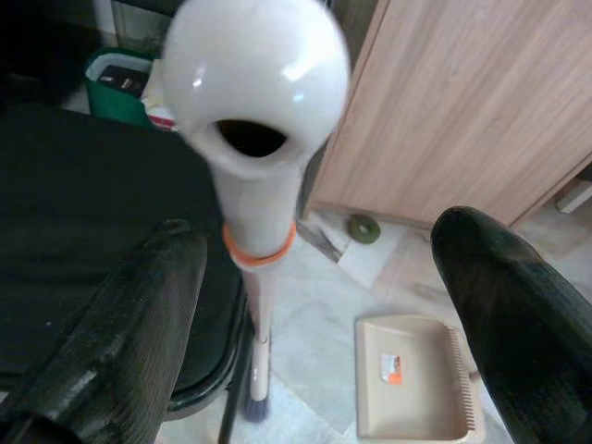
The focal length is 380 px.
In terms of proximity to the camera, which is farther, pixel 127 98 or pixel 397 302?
pixel 397 302

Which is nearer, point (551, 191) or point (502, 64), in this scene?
point (502, 64)

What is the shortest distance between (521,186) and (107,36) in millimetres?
1170

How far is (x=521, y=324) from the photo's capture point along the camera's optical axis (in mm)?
67

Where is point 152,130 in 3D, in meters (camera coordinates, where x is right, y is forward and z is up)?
(-0.219, 0.559, 0.135)

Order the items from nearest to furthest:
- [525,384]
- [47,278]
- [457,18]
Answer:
[525,384], [47,278], [457,18]

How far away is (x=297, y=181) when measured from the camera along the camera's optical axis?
83 mm

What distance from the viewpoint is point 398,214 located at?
1002mm

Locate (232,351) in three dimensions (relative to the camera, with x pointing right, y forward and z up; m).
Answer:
(-0.067, 0.379, -0.131)

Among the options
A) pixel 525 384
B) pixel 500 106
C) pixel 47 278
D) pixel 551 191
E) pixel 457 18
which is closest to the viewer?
pixel 525 384

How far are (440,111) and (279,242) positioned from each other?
0.739 metres

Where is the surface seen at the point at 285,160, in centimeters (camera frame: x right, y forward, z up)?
(-0.2, 6.4, 1.0)

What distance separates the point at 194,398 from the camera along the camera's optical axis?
0.346 meters

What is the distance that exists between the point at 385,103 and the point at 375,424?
2.090ft

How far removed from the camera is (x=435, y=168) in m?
0.872

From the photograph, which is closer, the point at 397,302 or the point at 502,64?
the point at 502,64

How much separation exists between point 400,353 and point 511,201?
475mm

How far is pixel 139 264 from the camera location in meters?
0.072

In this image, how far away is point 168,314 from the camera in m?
0.072

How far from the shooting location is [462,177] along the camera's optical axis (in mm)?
890

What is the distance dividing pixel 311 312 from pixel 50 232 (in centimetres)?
59.3

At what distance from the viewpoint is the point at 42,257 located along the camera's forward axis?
15.40 inches

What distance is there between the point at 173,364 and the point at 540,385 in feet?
0.220
